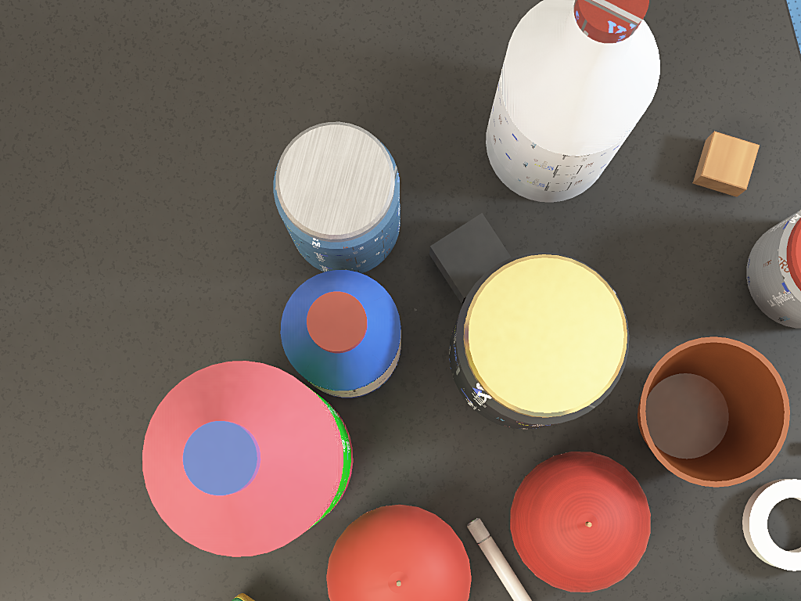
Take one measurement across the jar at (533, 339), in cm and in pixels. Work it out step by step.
True span ≈ 8.9 cm
Edges: (460, 310), (620, 375)
Span in the image = √((620 − 460)² + (375 − 310)²) = 173 px
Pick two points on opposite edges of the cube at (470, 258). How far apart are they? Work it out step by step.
True span ≈ 3.9 cm
Edges: (443, 276), (499, 240)
Span in the image = √((499 − 443)² + (276 − 240)²) = 67 px
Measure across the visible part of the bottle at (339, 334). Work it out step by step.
True span ≈ 6.3 cm
Edges: (281, 334), (400, 334)
Span in the image = 400 − 281 = 119 px
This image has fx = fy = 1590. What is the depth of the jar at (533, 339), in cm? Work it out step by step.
Depth = focal length × true span ÷ span in the image = 1590 × 8.9 ÷ 173 = 81.8 cm
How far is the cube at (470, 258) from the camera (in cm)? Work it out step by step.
Depth = focal length × true span ÷ span in the image = 1590 × 3.9 ÷ 67 = 92.6 cm
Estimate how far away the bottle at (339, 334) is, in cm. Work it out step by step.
Depth = focal length × true span ÷ span in the image = 1590 × 6.3 ÷ 119 = 84.2 cm
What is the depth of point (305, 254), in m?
0.916
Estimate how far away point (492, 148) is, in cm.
93.2
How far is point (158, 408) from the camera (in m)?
0.719
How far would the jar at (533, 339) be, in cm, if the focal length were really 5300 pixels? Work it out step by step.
Depth = focal length × true span ÷ span in the image = 5300 × 8.9 ÷ 173 = 272.7 cm
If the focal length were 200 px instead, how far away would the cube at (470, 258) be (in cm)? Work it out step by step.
Depth = focal length × true span ÷ span in the image = 200 × 3.9 ÷ 67 = 11.6 cm
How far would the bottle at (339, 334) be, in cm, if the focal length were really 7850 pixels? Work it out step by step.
Depth = focal length × true span ÷ span in the image = 7850 × 6.3 ÷ 119 = 415.6 cm
